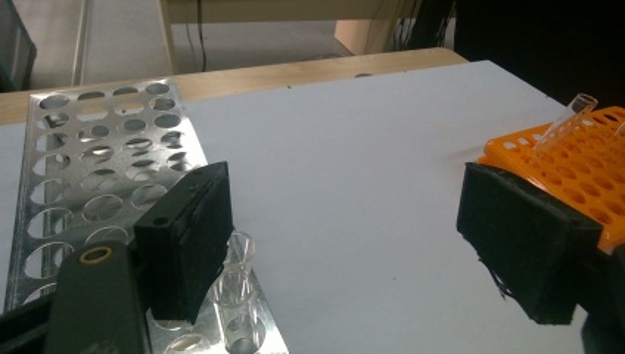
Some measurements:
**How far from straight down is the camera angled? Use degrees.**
45

